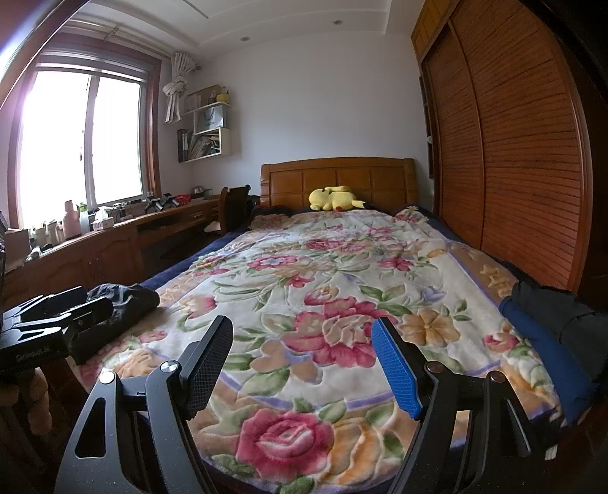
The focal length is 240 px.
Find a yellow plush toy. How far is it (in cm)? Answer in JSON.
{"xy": [330, 198], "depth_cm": 183.8}
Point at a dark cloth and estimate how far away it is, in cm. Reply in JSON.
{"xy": [133, 301], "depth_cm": 55.5}
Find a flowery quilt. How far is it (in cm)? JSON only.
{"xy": [303, 414], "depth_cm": 29.5}
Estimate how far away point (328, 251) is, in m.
1.100
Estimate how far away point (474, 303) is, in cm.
50.2
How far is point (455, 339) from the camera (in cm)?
41.1
